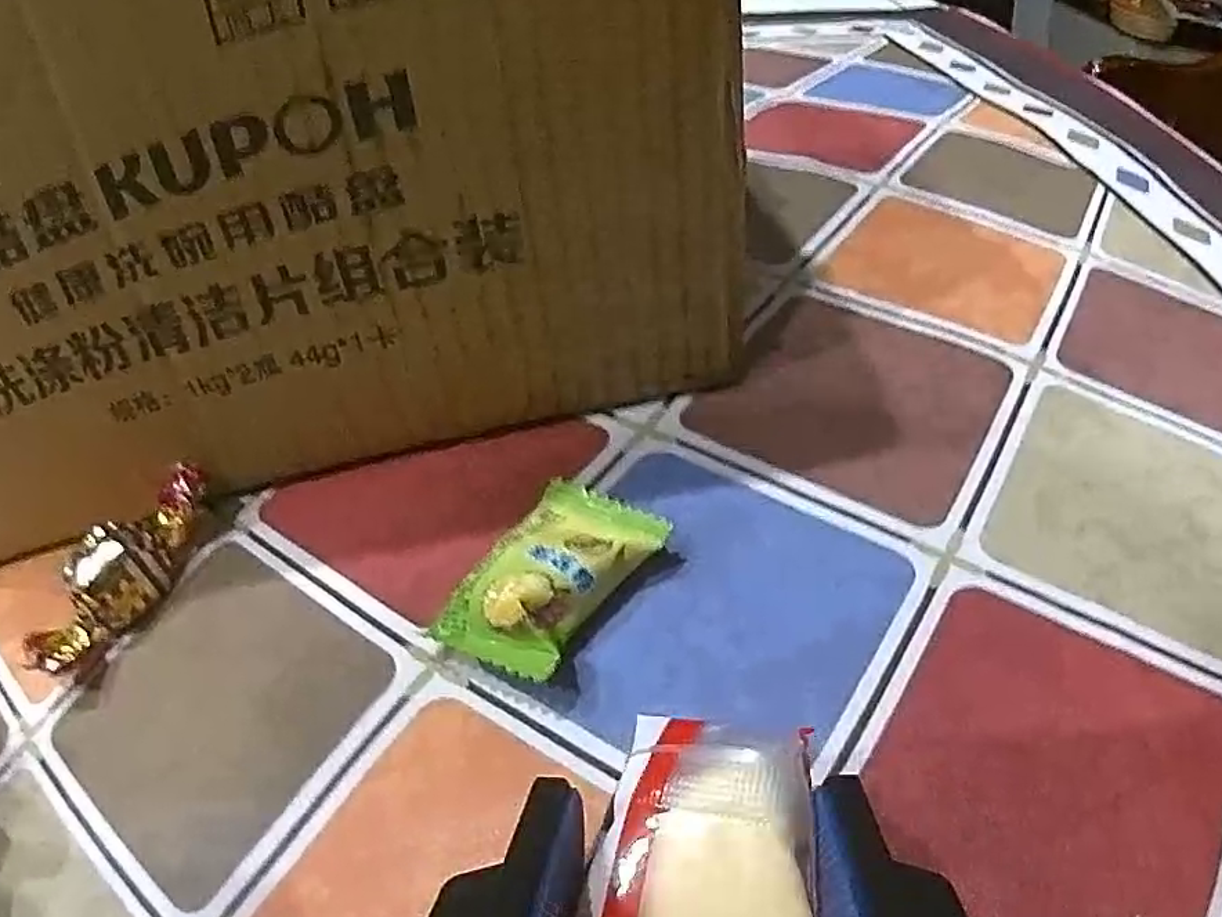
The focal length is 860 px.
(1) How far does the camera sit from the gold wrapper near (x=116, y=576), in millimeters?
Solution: about 162 millimeters
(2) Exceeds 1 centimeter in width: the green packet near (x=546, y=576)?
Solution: yes
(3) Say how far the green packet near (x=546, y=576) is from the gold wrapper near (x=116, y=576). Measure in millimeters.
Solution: about 104 millimeters
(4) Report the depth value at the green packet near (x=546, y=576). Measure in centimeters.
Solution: about 15.7 centimeters
